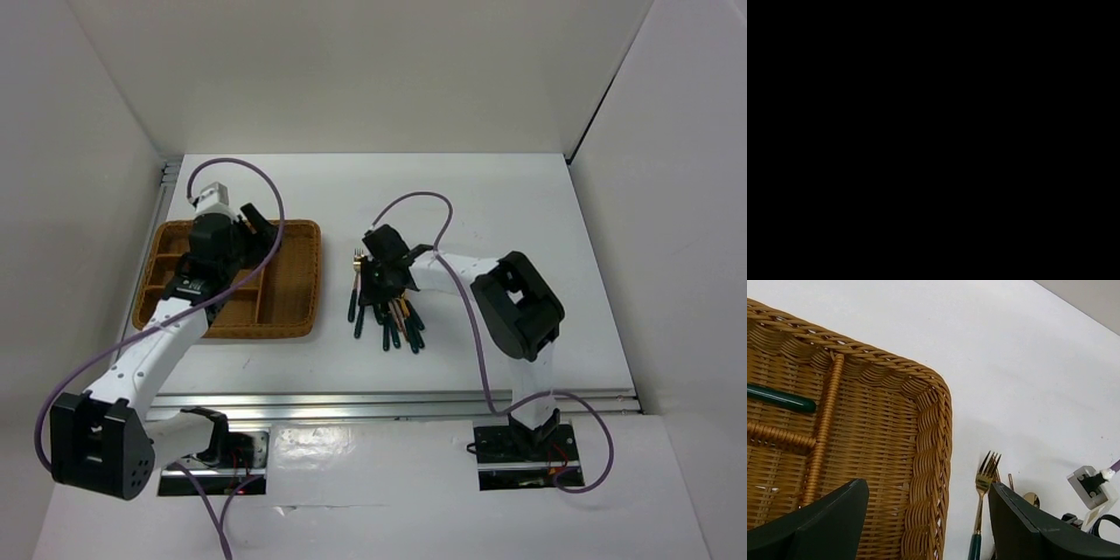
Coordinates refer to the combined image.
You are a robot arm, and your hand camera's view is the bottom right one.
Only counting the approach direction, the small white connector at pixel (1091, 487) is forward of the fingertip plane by 0.08 m.
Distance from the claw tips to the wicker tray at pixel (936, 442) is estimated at 0.17 m.
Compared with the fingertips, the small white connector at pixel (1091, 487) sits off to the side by 0.16 m to the right.
